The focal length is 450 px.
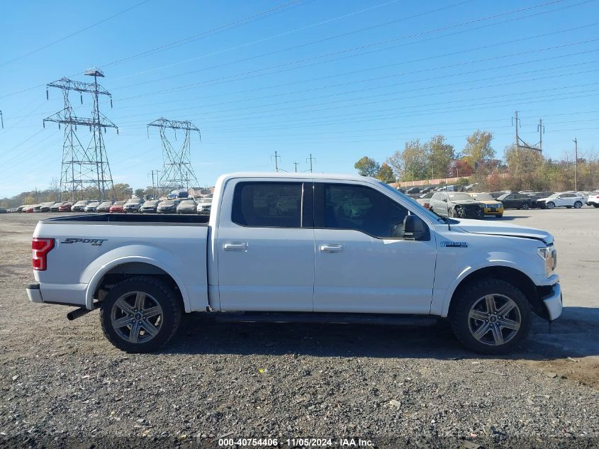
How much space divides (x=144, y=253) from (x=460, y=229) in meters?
3.52

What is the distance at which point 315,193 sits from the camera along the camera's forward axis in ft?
16.8

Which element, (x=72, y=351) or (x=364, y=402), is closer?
(x=364, y=402)

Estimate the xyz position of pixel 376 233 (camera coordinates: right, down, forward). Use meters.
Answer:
(0.85, 0.10, 4.96)

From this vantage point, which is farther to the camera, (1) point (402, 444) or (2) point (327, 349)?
(2) point (327, 349)

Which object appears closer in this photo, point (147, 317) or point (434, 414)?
point (434, 414)

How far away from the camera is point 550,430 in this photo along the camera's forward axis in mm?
3377

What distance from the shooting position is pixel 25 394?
4008 mm

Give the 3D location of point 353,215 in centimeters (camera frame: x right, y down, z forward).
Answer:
(61, -10, 507)

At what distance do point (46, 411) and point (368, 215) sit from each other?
3564 mm

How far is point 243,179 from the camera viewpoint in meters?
5.22

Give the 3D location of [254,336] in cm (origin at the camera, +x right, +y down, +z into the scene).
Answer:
(-56, 139, 558)

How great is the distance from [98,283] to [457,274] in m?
3.98

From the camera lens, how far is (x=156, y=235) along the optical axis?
16.4 ft

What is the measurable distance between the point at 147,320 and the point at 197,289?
0.67 meters

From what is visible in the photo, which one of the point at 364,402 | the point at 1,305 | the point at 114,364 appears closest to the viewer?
the point at 364,402

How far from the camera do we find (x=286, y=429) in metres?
3.39

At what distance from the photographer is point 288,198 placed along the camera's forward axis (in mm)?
5129

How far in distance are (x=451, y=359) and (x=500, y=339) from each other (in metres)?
0.61

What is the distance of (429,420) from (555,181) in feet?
242

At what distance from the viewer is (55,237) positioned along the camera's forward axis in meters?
5.07

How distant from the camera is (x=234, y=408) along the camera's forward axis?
12.1ft

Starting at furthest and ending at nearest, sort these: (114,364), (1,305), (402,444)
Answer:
(1,305), (114,364), (402,444)
